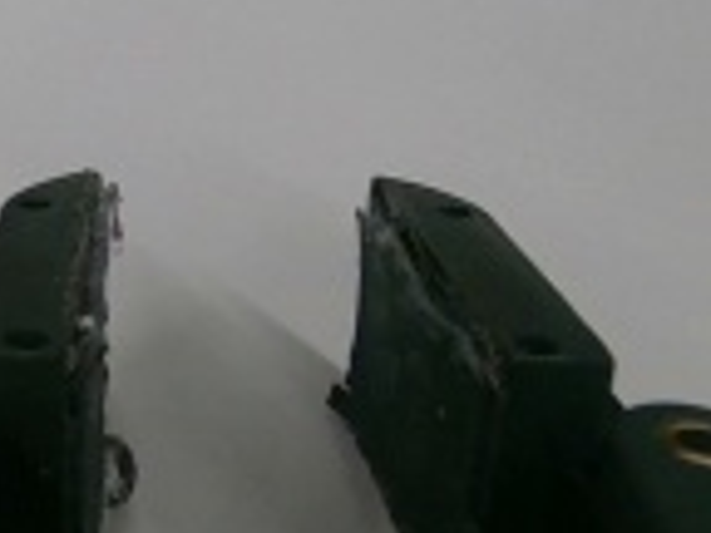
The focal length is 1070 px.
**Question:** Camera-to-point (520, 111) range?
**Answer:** 15.1 centimeters

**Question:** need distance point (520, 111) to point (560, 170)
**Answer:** 1.1 centimeters

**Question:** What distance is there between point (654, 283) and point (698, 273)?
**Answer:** 0.6 centimeters

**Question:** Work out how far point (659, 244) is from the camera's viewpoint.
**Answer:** 14.0 centimeters

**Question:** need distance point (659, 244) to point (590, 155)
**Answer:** 1.6 centimeters

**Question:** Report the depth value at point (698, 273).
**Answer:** 13.8 centimeters

